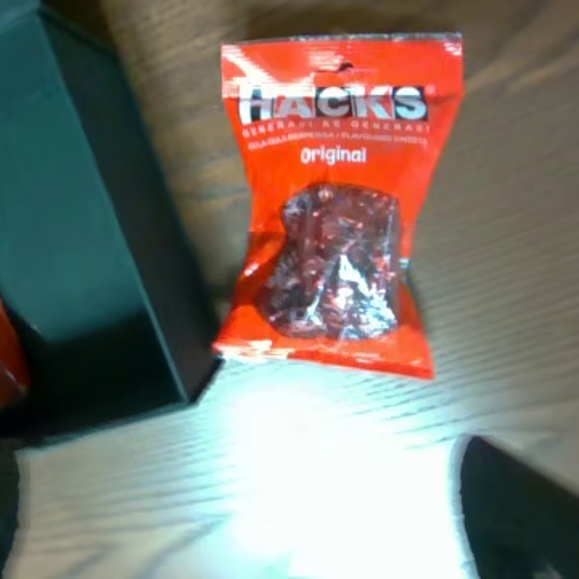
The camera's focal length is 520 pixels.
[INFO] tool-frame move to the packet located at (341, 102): 50 millimetres to the right; 49 millimetres up; 184 millimetres forward.
